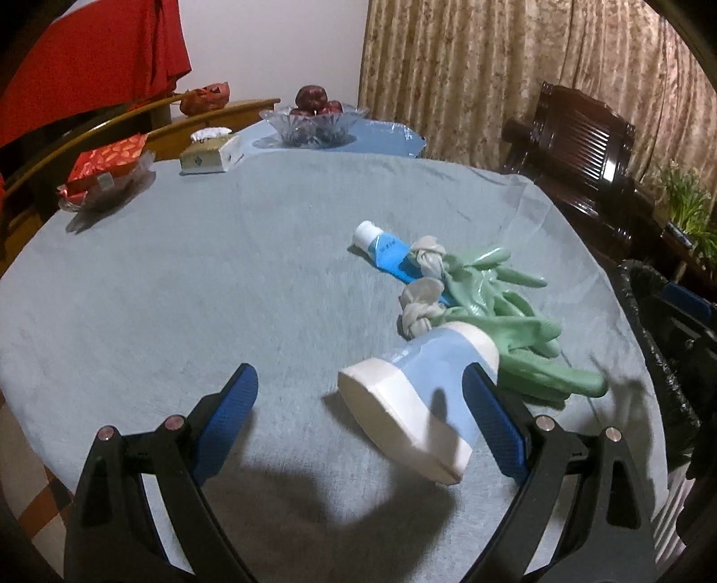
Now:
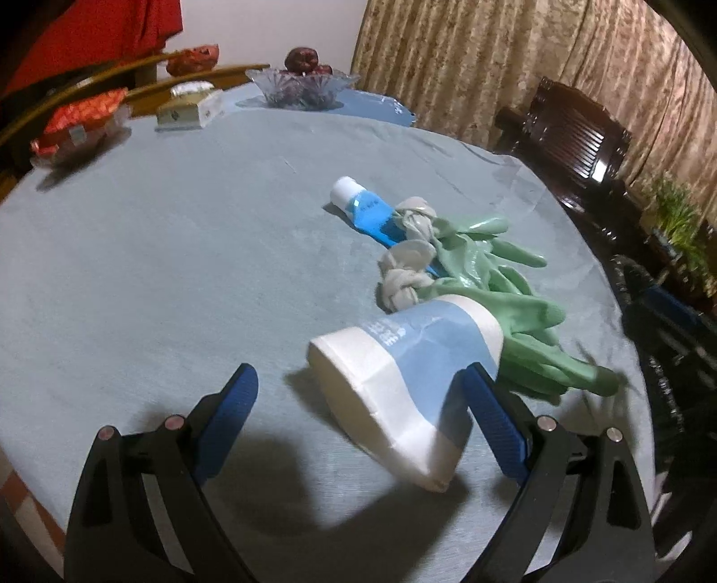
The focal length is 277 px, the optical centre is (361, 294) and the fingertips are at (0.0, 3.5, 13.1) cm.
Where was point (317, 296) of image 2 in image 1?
[349, 330]
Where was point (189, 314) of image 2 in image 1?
[238, 349]
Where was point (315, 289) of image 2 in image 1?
[347, 324]
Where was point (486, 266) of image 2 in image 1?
[490, 293]
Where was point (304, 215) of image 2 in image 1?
[330, 258]
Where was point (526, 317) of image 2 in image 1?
[522, 335]
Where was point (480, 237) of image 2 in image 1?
[485, 267]
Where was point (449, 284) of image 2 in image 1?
[456, 313]
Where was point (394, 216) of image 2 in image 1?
[409, 255]
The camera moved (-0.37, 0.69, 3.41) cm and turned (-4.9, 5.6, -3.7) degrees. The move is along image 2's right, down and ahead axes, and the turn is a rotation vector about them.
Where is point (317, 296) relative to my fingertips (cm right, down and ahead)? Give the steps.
Same point in image 1: (349, 330)
Lens distortion: small
With the camera's turn undone = (349, 330) rotated by (4.9, -5.6, 3.7) degrees = (320, 305)
Disparity in y = 305 - 296 = 9 px, too small to triangulate
Depth by eye ≈ 17.0 cm
Right of the camera = (x - centre x) × depth / focal length = (317 - 361) × 17.0 / 277 = -2.7 cm
Down from the camera = (y - centre y) × depth / focal length = (296 - 294) × 17.0 / 277 = 0.1 cm
Offset = (right, down, depth) - fingertips = (-2.7, 0.1, 17.0) - (0.0, 3.5, 13.1) = (-2.7, -3.4, 3.9) cm
Would closing now pinch that exact spot? no
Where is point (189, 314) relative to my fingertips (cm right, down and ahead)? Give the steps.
Same point in image 1: (238, 349)
Lens distortion: too large to triangulate
Depth by eye ≈ 14.4 cm
Right of the camera ≈ -10.4 cm
Down from the camera ≈ 1.2 cm
Offset = (right, down, depth) - fingertips = (-10.4, 1.2, 14.4) - (0.0, 3.5, 13.1) = (-10.4, -2.3, 1.3) cm
Would closing now pinch that exact spot? no
